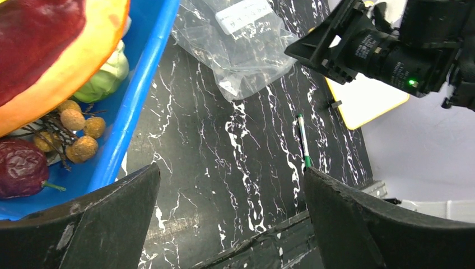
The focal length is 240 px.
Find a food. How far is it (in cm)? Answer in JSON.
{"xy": [23, 166], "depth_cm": 21.0}
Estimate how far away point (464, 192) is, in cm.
63.1
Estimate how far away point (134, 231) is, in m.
0.111
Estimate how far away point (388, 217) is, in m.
0.066
